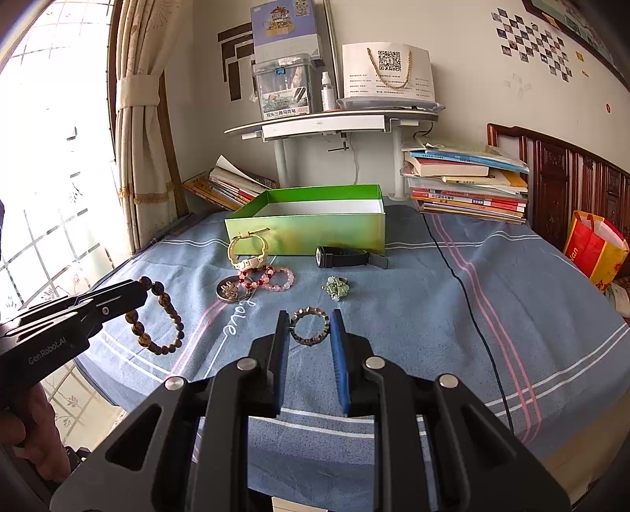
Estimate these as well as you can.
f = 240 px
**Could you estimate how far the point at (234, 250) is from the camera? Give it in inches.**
The point at (234, 250) sits about 17.3 inches away.

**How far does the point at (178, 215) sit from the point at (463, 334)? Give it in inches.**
About 29.5 inches.

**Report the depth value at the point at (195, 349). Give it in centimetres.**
It's about 24.3 centimetres away.

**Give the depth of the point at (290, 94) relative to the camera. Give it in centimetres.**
The camera is 51.1 centimetres from the point at (290, 94).

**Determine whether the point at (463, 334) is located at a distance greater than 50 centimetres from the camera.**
no

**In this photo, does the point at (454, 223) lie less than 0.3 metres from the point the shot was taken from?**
no

